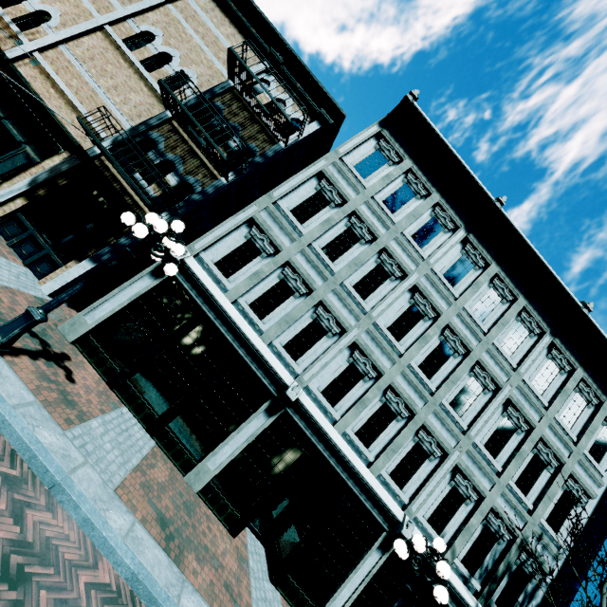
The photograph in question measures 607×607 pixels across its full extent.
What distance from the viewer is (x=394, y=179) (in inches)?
434

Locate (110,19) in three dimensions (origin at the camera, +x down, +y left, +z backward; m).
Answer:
(-9.89, 6.72, -10.57)

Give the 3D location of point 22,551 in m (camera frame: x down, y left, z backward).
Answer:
(2.66, 3.02, -3.26)

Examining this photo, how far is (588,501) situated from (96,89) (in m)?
21.9

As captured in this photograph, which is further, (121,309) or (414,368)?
(414,368)

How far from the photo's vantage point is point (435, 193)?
11.2 m

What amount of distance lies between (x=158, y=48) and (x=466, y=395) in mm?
16304

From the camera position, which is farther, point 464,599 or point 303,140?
point 303,140

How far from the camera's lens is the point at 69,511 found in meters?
4.13

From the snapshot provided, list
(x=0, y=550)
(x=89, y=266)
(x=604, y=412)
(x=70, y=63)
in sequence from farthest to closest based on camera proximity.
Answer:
(x=604, y=412)
(x=70, y=63)
(x=89, y=266)
(x=0, y=550)

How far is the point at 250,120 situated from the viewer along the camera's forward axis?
11.3 m

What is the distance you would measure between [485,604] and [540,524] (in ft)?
10.1

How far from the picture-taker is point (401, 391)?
9.52 metres

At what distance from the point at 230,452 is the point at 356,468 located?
353 centimetres

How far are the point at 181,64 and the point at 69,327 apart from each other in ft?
32.9

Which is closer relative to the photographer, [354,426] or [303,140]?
[354,426]

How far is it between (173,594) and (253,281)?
6.78 m

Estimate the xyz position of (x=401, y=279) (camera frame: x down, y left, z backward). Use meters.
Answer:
(-0.83, -3.38, -10.46)

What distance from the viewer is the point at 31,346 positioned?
240 inches

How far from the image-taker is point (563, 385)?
11031 mm

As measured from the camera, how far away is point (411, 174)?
11172 millimetres

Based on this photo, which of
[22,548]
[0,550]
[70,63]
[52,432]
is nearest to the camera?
[0,550]

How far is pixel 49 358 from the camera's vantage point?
20.8ft
